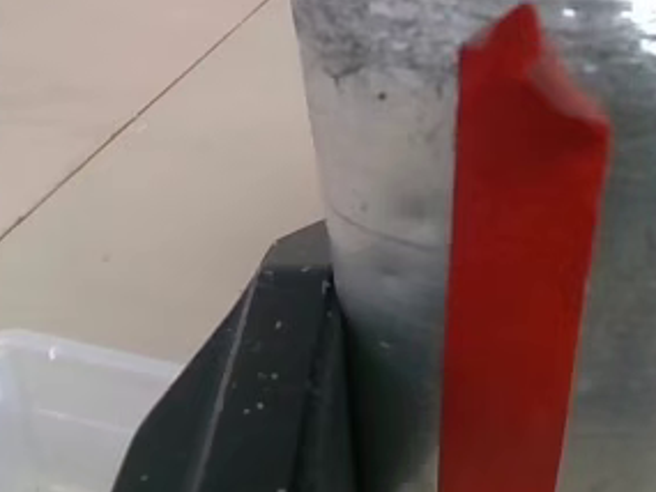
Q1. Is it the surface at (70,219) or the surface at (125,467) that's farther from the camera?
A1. The surface at (70,219)

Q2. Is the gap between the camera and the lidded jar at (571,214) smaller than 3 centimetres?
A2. No

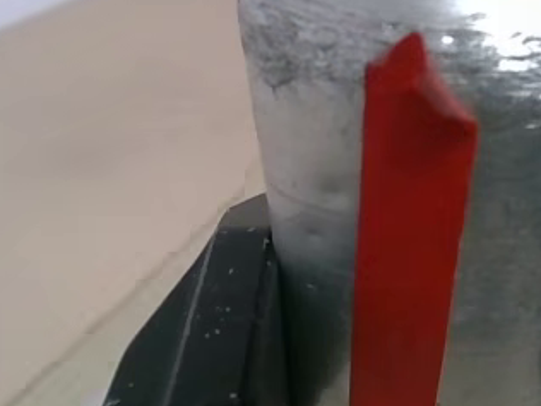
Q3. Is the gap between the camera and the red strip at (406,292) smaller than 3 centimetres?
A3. No

